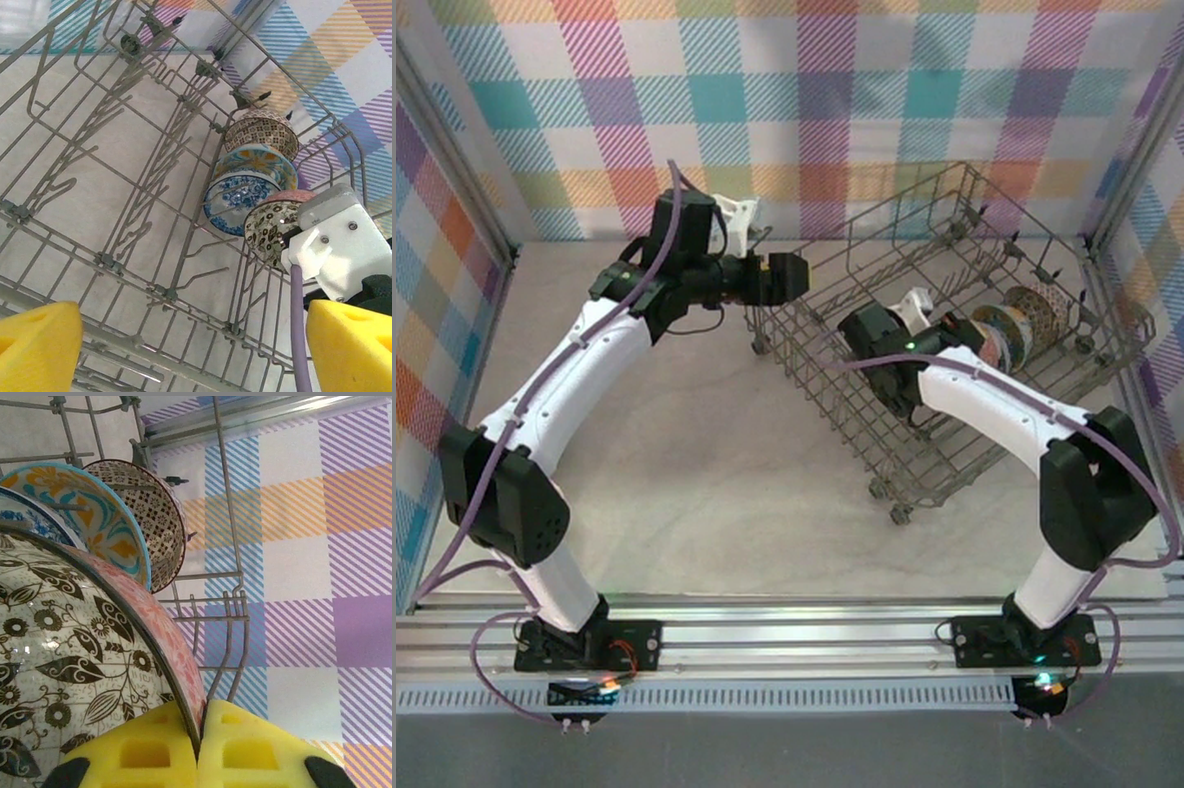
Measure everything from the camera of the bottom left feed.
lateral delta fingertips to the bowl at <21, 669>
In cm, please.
7.2 cm left

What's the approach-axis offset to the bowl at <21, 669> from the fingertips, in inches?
1.7 in

